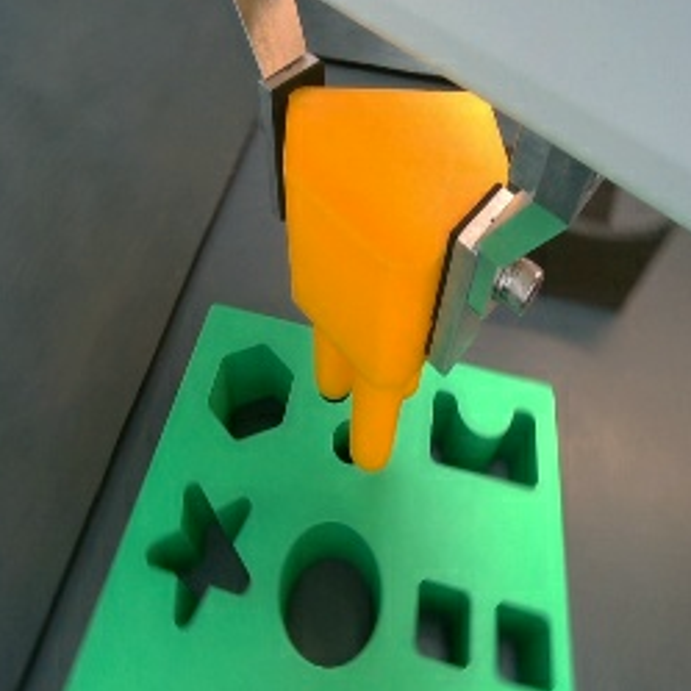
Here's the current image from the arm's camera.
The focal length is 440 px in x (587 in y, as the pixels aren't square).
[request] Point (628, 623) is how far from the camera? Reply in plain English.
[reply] Point (628, 623) sits about 25.9cm away.
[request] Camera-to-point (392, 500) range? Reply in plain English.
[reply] 23.6cm.
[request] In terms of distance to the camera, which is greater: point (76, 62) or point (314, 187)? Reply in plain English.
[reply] Point (76, 62).
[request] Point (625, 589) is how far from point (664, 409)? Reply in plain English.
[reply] Looks like 11.6cm.
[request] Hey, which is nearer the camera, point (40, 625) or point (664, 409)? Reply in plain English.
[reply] Point (40, 625) is closer to the camera.
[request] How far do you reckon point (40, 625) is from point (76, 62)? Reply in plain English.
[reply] I get 26.8cm.
